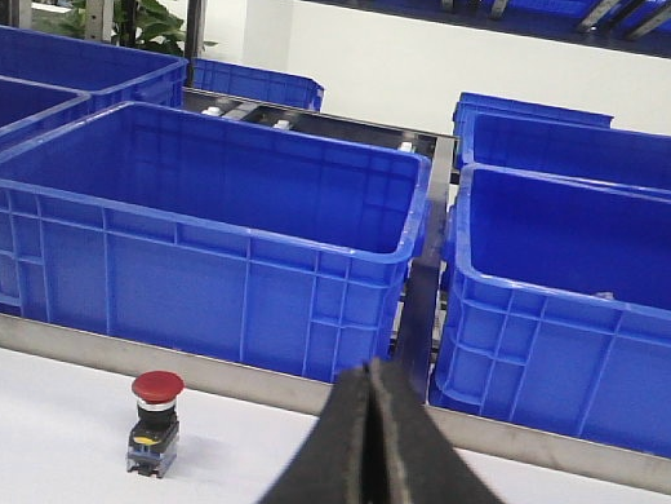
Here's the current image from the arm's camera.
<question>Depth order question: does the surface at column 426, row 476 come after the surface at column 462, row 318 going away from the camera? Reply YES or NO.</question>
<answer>NO</answer>
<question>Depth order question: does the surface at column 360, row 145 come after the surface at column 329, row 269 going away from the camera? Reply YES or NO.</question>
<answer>YES</answer>
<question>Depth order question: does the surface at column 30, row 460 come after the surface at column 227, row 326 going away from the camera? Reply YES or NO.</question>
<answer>NO</answer>
